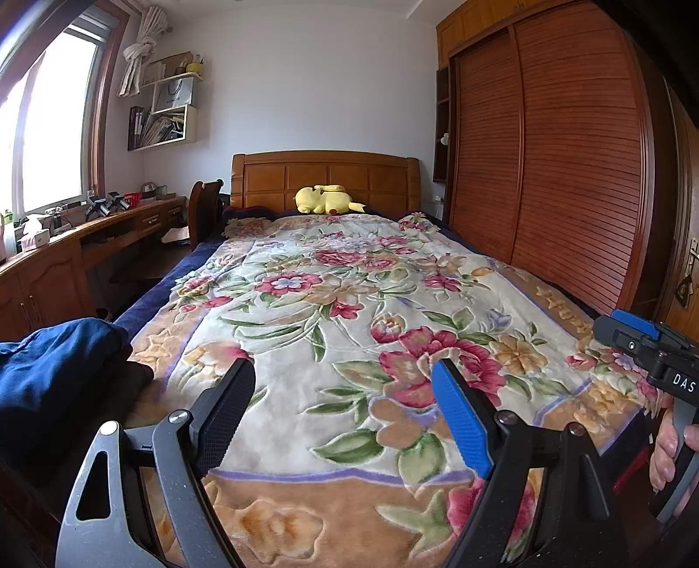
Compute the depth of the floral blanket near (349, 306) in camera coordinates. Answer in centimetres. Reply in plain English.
Its depth is about 72.4 cm.

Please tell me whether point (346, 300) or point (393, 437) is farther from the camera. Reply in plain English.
Point (346, 300) is the more distant one.

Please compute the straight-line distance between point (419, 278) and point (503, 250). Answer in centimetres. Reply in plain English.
approx 65.1 cm

